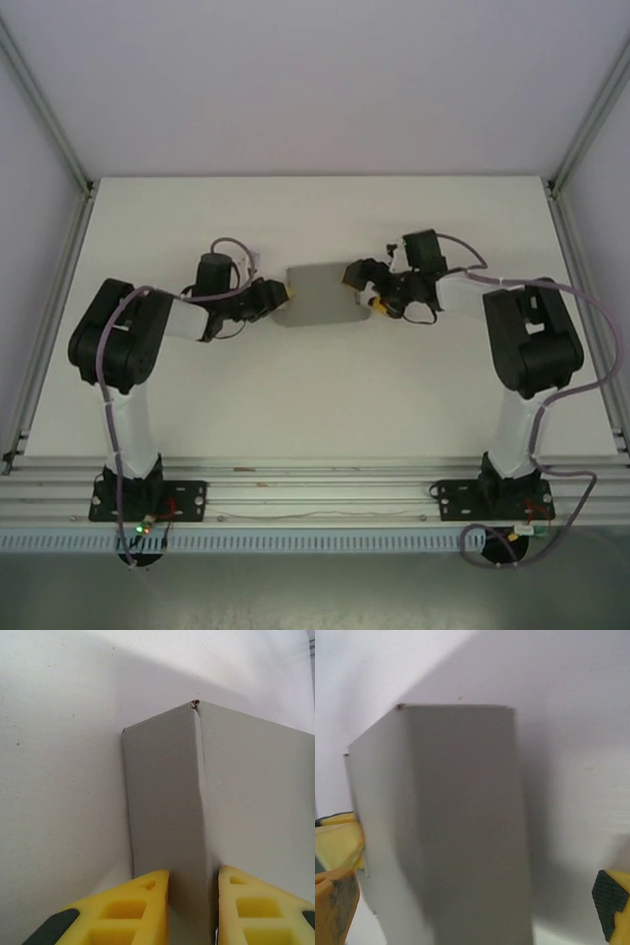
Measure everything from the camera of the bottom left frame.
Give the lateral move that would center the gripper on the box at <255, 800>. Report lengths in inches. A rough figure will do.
right: 1 inch
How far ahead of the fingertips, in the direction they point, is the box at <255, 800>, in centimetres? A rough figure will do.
4 centimetres
